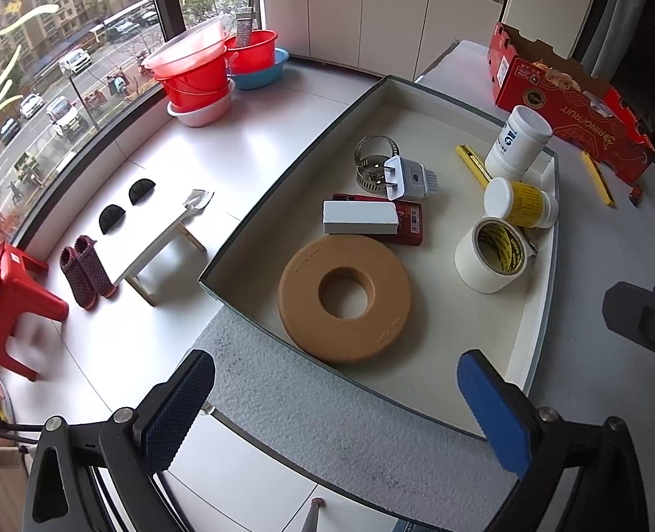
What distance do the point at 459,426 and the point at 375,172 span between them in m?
0.200

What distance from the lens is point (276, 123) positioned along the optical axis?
1094 mm

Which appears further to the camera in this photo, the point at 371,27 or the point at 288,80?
the point at 288,80

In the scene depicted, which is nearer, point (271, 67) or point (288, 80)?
point (271, 67)

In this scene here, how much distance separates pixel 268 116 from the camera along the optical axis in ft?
3.675

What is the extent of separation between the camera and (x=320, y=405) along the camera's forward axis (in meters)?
0.159

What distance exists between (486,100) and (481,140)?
0.125 meters

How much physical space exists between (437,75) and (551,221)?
29.3 centimetres

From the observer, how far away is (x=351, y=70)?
129.4 cm

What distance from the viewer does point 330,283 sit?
18.8 centimetres

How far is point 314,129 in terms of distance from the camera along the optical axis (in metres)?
1.071

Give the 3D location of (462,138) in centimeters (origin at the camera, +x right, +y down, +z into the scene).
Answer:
(14.2, -13.6, 26.5)

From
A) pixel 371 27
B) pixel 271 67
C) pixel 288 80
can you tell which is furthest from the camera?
pixel 288 80

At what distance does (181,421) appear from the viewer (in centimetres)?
7.6

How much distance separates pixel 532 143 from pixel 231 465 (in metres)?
0.815

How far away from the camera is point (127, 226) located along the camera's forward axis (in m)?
0.646

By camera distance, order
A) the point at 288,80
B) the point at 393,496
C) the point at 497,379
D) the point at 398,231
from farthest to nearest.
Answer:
1. the point at 288,80
2. the point at 398,231
3. the point at 393,496
4. the point at 497,379

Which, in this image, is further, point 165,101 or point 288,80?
point 288,80

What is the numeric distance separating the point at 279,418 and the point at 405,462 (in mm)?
82

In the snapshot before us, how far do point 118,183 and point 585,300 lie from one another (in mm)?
1455

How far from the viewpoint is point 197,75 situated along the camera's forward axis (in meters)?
0.885

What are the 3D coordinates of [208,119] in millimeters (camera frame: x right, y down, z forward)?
(-527, -643, 1083)

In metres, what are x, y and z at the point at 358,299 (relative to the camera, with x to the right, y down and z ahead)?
(0.020, 0.022, 0.187)
